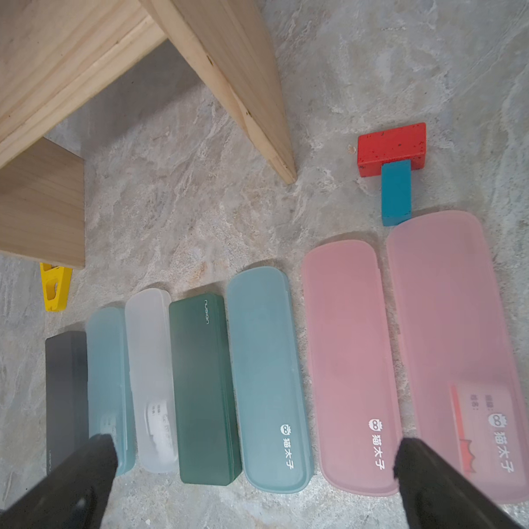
Query: If only the left half of the picture were blacked out, would the red block located at (x=397, y=144) be mostly blacked out too?
Result: no
Query: Would turning the camera right reduce the error in centring the red block located at (x=397, y=144)?
Result: yes
